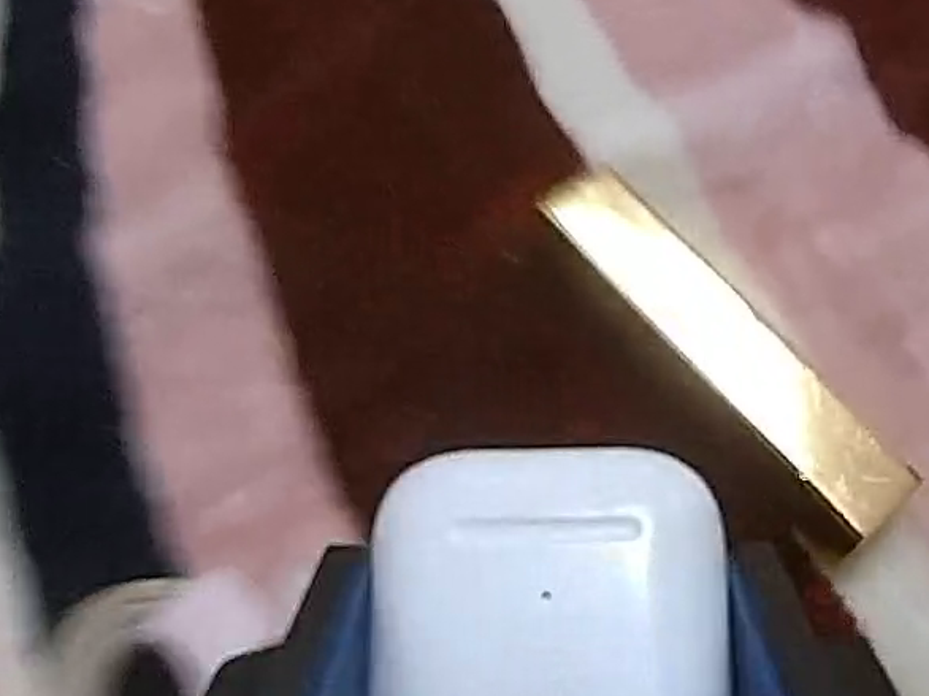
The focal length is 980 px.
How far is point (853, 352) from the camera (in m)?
0.195
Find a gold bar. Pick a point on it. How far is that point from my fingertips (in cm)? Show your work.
Where the fingertips would meet: pixel (547, 572), depth ~ 13.1 cm
Gold bar: pixel (626, 241), depth ~ 19.0 cm
Ahead = object depth - fingertip depth = 19.0 - 13.1 = 5.9 cm
Right of the fingertips ~ 1.5 cm
Down from the fingertips ~ -5.0 cm
Distance = sqrt(ahead**2 + right**2 + down**2) = sqrt(5.9**2 + 1.5**2 + (-5.0)**2) = 7.9 cm
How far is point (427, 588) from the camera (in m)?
0.113
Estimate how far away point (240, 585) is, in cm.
15.0
